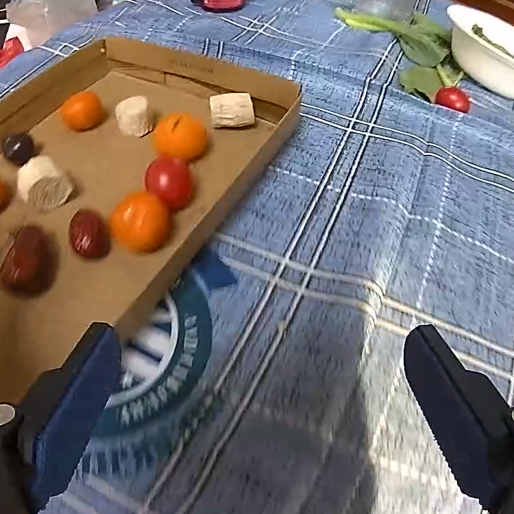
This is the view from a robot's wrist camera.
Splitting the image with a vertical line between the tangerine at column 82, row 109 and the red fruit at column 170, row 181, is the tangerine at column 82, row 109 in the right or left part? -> Left.
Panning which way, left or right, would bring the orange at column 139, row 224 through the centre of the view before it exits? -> Left.
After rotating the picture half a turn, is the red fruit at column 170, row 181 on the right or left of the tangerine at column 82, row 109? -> Left.
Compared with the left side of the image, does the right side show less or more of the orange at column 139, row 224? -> Less.
